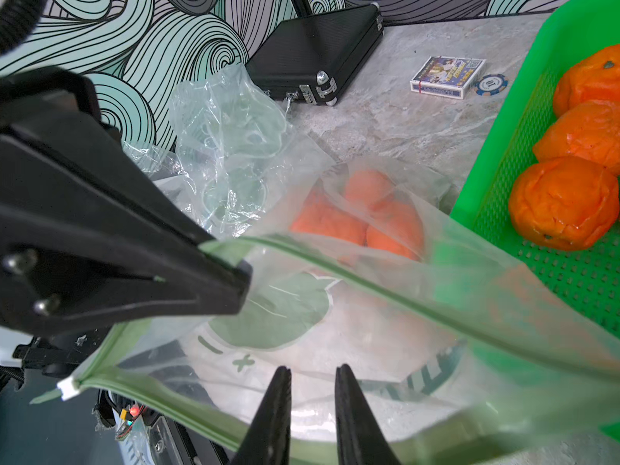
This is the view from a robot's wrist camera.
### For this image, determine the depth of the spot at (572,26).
About 28 centimetres.

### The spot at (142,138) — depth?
About 57 centimetres from the camera.

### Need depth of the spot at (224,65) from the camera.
65 centimetres or so.

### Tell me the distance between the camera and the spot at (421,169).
It's about 36 centimetres away.

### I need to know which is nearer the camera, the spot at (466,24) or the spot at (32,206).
The closer one is the spot at (32,206).

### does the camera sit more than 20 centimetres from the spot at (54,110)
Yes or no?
no

